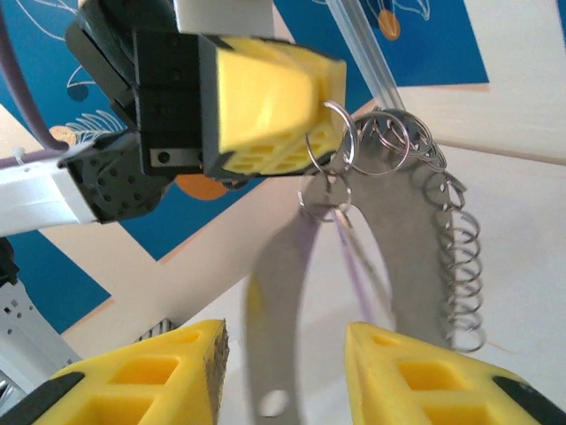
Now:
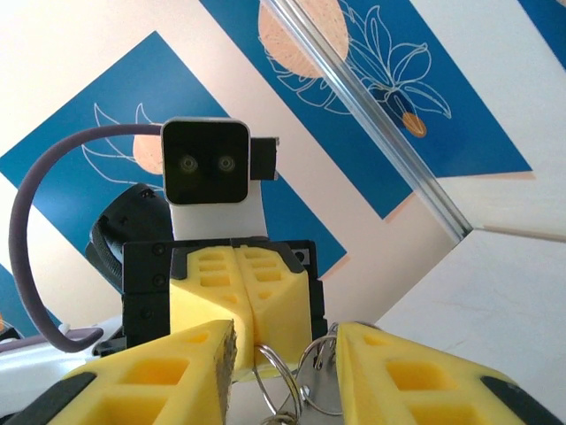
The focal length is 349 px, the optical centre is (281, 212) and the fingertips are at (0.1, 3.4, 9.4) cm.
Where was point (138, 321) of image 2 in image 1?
[153, 118]
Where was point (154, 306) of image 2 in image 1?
[170, 104]
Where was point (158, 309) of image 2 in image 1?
[175, 107]
